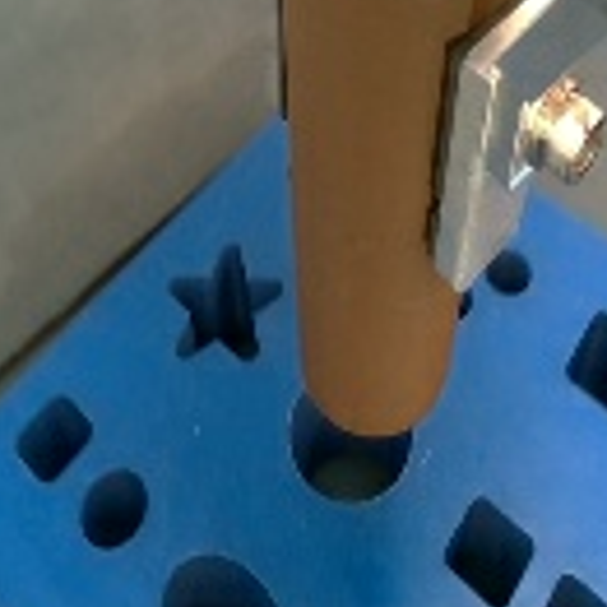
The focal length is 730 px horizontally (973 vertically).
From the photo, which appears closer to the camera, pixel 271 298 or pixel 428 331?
pixel 428 331

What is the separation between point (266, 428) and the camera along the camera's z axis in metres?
0.26

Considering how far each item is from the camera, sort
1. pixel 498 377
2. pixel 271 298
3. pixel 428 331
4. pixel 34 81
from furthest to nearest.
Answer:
pixel 34 81, pixel 271 298, pixel 498 377, pixel 428 331

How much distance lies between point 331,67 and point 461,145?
0.02 meters

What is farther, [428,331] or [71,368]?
[71,368]

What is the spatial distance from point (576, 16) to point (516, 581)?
17.6 cm

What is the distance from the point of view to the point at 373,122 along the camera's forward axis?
123mm

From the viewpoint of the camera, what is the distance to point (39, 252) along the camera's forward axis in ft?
1.12

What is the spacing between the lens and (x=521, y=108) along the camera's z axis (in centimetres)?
11.0

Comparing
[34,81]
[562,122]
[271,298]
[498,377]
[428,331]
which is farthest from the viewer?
[34,81]

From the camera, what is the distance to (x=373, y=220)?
0.453 feet

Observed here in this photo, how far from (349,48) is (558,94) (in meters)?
0.03

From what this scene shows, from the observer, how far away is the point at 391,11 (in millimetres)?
109

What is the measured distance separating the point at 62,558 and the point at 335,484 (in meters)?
0.11

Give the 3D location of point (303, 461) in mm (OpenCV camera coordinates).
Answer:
(0, 46, 283)

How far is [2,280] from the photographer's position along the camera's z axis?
1.098 feet

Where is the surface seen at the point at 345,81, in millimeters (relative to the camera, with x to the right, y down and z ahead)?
(7, -28, 121)

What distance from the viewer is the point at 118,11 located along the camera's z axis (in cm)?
35.7

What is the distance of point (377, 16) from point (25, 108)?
26.9 centimetres

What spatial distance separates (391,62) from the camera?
0.12m

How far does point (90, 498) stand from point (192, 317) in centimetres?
7.4

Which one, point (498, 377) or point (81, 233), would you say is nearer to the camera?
point (498, 377)

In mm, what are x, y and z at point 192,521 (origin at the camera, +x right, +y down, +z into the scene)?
(-36, 54, 241)
